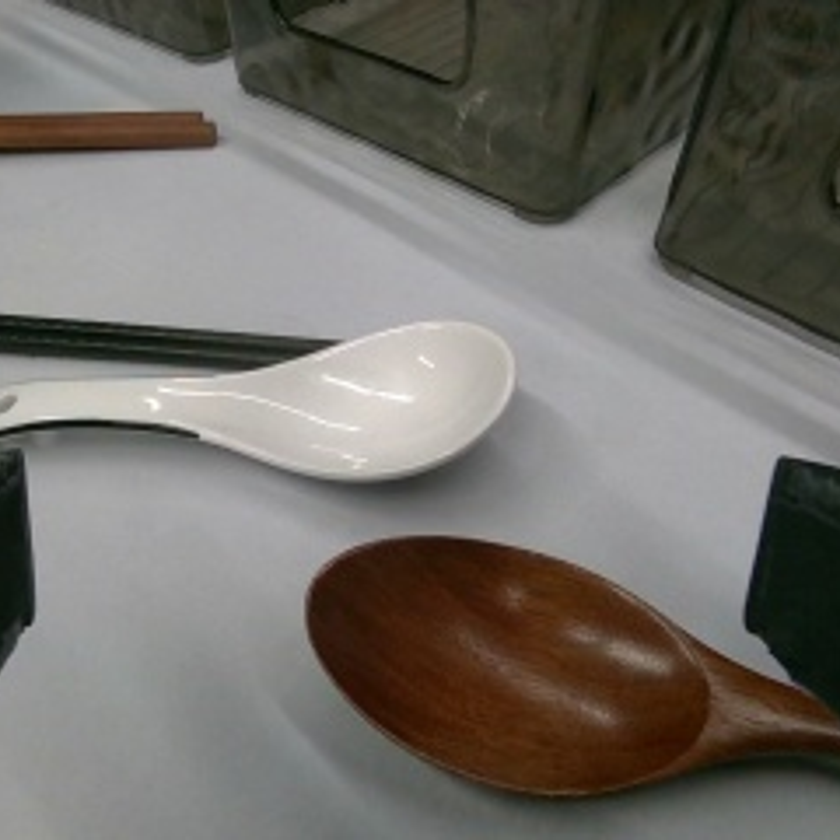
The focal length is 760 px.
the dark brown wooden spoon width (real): 0.036 m
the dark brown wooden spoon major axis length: 0.075 m
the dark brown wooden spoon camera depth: 0.126 m
